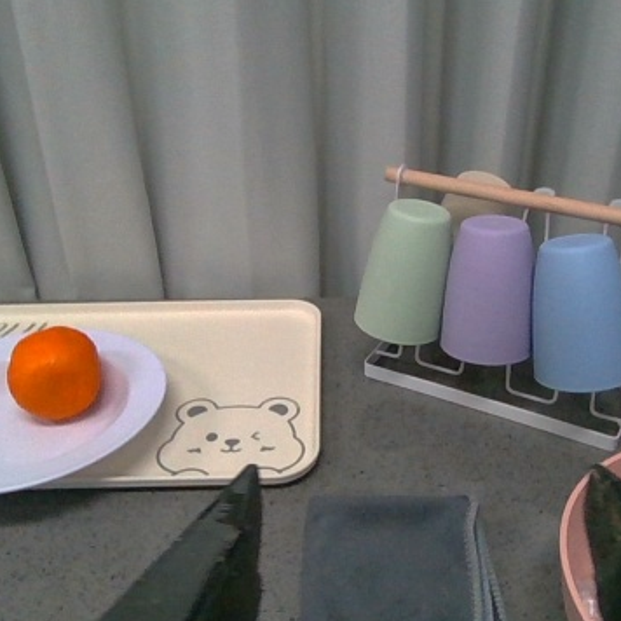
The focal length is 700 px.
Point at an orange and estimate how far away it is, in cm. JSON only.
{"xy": [56, 361], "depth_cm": 55.3}
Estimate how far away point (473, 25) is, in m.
0.684
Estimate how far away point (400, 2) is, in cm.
64.3
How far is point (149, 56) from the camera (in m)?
0.661
